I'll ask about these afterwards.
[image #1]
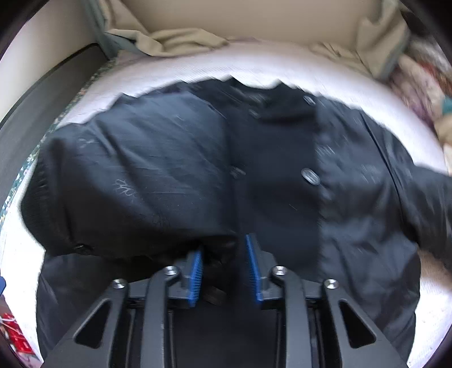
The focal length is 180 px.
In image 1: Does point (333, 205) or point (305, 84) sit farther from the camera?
point (305, 84)
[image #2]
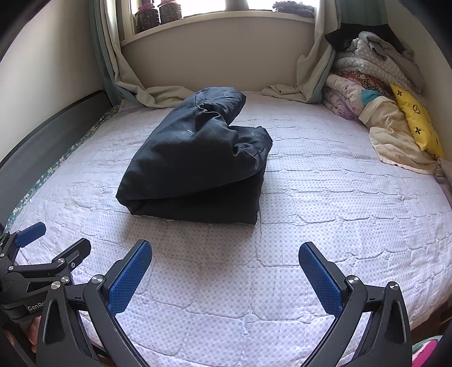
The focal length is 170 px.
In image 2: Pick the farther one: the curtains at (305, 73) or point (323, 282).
curtains at (305, 73)
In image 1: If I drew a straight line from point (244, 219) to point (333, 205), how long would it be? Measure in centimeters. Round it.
9
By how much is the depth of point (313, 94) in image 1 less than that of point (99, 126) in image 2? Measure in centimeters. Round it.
56
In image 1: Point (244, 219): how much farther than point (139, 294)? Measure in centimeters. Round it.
10
